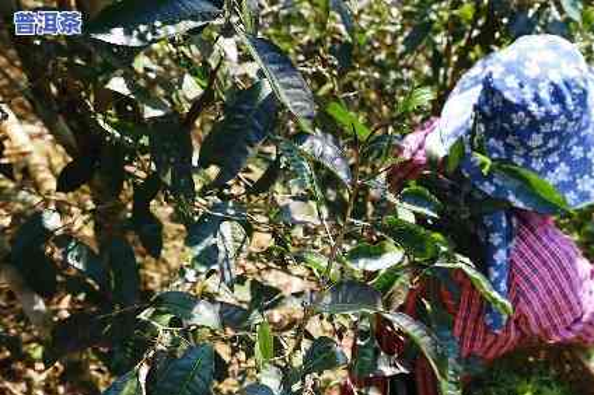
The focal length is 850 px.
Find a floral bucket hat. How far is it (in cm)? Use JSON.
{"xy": [541, 133], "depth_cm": 133.4}
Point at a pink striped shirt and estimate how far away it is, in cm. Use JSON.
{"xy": [537, 283], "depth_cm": 146.9}
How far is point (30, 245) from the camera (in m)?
1.27
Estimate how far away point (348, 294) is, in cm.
107.2
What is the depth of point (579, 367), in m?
1.86
